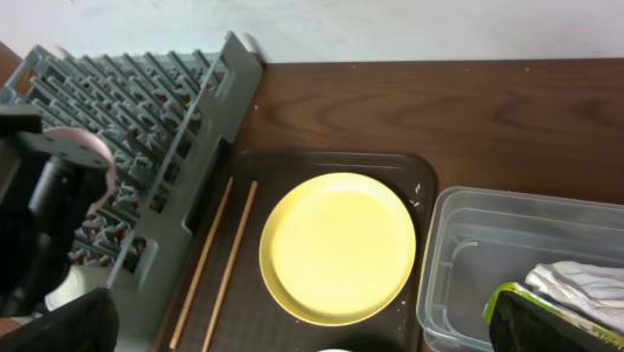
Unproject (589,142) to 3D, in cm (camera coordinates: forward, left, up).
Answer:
(43.6, -31.3, 3.8)

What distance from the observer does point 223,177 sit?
564 mm

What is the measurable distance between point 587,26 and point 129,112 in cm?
69.3

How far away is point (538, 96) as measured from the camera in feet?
1.586

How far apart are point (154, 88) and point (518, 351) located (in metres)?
0.726

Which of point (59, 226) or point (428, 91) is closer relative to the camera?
point (59, 226)

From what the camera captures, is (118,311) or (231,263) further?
(231,263)

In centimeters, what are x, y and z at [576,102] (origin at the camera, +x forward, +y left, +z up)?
(46.4, -31.7, 8.8)

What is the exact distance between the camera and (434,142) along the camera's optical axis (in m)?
0.496

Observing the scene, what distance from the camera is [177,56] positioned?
0.615m

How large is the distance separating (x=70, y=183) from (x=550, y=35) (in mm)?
544

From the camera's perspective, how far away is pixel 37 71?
0.758m

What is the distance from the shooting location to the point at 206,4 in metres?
0.584

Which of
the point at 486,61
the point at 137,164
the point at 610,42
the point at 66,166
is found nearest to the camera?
the point at 66,166

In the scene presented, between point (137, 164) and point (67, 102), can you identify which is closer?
point (137, 164)

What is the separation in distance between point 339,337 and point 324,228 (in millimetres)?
129

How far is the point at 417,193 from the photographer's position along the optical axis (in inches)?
18.31

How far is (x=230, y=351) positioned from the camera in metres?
0.436

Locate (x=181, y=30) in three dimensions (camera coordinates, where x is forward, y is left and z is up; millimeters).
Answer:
(652, 226, 251)

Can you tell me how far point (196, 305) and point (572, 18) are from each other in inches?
22.41

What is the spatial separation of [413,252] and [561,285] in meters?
0.136

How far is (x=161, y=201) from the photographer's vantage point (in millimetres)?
481

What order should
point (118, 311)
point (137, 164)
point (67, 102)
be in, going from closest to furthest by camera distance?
point (118, 311)
point (137, 164)
point (67, 102)
